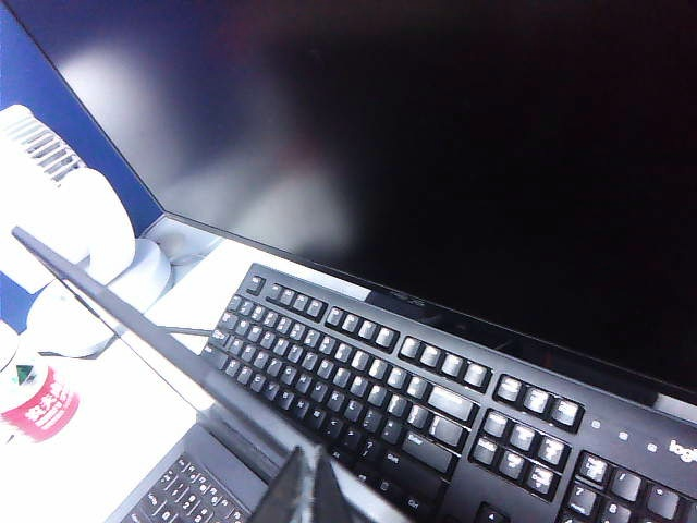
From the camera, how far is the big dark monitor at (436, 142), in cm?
21.0 centimeters.
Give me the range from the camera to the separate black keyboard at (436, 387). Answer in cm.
38.1 centimeters.
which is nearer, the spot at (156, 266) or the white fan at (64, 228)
The white fan at (64, 228).
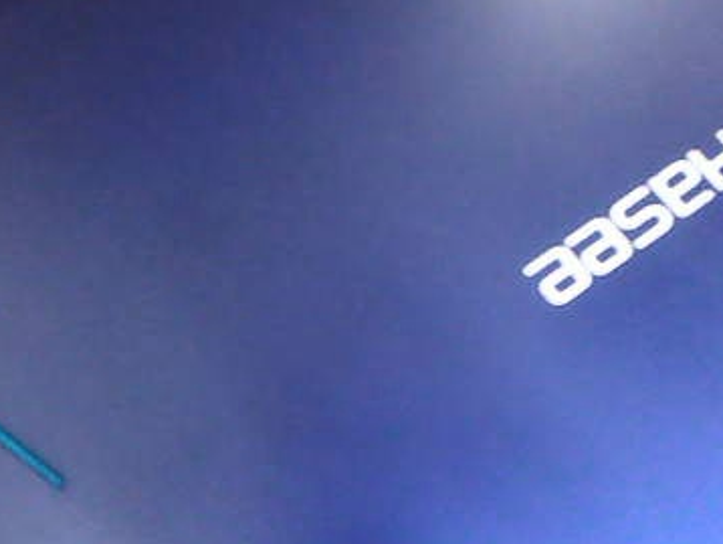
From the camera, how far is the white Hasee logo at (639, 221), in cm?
16.9 centimeters.
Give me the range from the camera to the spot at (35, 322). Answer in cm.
16.3 centimeters.
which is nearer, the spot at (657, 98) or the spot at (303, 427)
The spot at (303, 427).
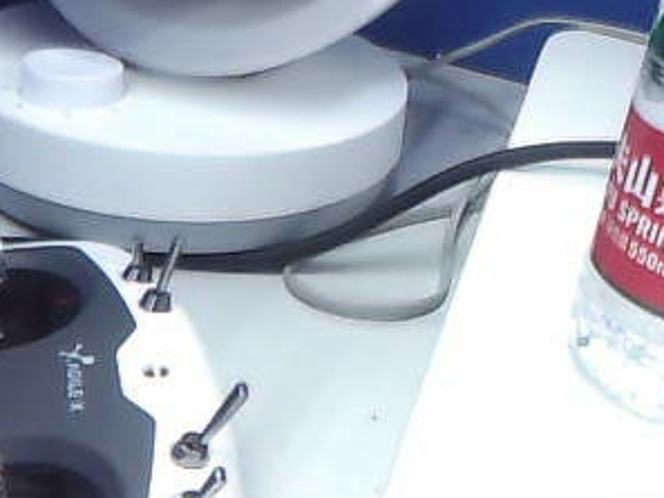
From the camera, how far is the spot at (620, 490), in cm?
26.8 centimeters.
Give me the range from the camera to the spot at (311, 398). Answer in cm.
36.9 centimeters.
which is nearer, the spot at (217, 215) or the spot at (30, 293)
The spot at (30, 293).
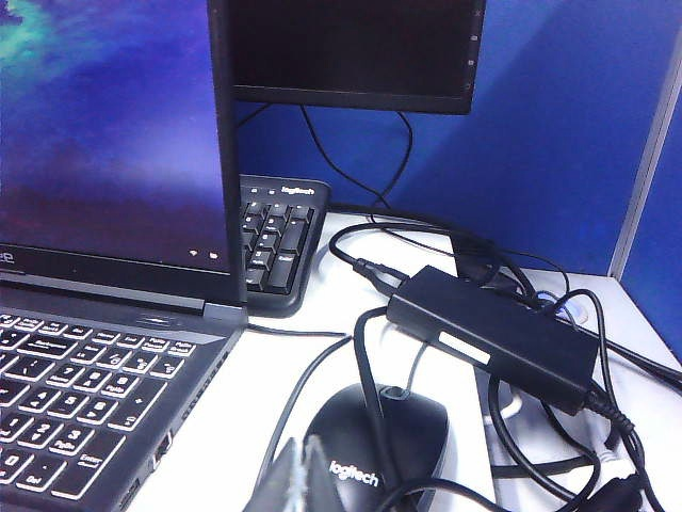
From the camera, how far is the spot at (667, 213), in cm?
44.4 centimeters.
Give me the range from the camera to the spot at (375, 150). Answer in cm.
49.0 centimeters.
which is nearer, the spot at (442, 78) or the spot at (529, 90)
The spot at (442, 78).
